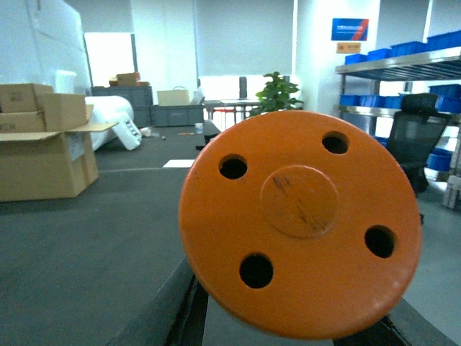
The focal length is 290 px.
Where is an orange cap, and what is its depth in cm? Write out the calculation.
Pixel: (300, 223)
Opposite edges: (250, 324), (350, 124)
Size in the image = sqrt((350 - 250)**2 + (324 - 124)**2) = 224 px
Physical size ~ 5.5 cm
Depth = focal length * physical size / size in the image = 290 * 5.5 / 224 = 7.1 cm
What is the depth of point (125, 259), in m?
0.693
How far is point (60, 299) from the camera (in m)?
0.561
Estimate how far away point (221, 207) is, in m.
0.073
